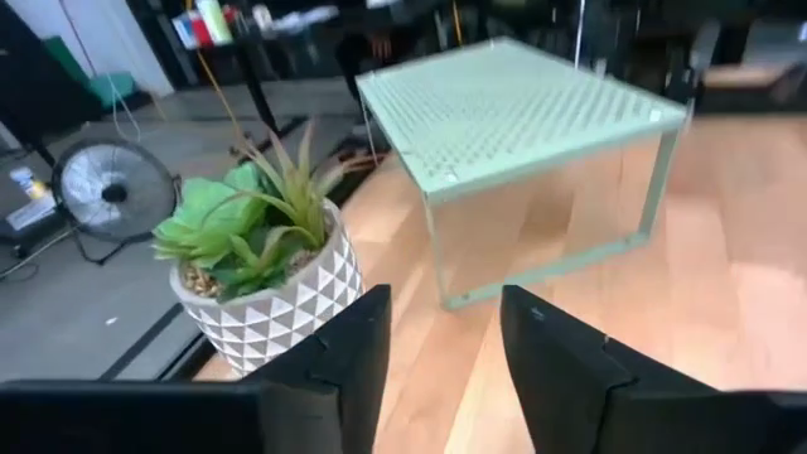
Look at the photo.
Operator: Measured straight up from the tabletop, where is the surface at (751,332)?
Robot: 0.0cm
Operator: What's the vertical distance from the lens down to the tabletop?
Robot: 28.8cm
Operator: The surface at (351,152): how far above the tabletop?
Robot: 2.1cm
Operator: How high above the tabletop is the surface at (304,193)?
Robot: 15.8cm
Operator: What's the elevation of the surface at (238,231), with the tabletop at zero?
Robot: 14.9cm
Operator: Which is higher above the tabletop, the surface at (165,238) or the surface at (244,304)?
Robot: the surface at (165,238)
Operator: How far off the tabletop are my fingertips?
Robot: 20.6cm
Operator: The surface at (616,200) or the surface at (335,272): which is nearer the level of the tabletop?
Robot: the surface at (616,200)
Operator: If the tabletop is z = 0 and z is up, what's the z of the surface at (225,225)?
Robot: 15.5cm
